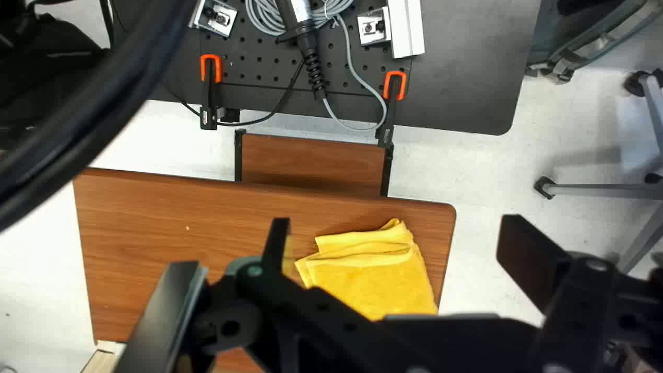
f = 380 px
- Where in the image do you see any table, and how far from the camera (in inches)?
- [178, 223], 24.0 inches
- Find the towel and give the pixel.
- [369, 271]
